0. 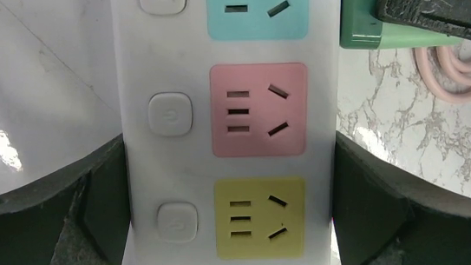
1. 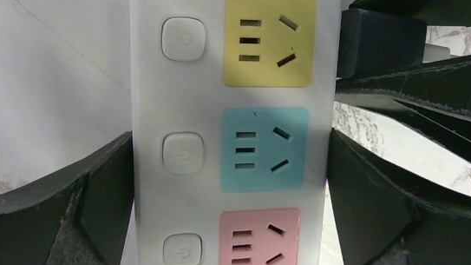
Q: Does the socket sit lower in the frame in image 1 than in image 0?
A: No
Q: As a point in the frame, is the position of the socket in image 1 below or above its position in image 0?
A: Above
